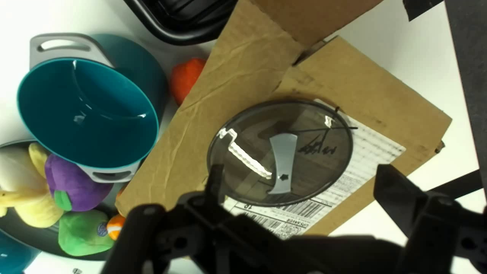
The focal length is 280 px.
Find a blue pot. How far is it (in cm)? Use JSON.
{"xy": [92, 96], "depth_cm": 30.9}
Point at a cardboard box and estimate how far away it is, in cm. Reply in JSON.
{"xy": [259, 69], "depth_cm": 18.9}
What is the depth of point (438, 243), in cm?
8.4
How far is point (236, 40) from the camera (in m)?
0.194
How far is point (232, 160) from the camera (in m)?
0.220
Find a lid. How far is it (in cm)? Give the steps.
Pixel: (281, 145)
Edges: (207, 157), (351, 149)
Span in the image = sqrt((351 - 207)**2 + (157 - 149)**2) = 144 px
Actual span ~ 11.5 cm
Distance = focal length * actual span / span in the image = 280 * 11.5 / 144 = 22.4 cm
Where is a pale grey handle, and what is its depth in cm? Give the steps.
Pixel: (90, 51)
Edges: (30, 51), (102, 50)
Span in the image = sqrt((102 - 30)**2 + (51 - 50)**2) = 72 px
Actual span ~ 5.3 cm
Distance = focal length * actual span / span in the image = 280 * 5.3 / 72 = 20.6 cm
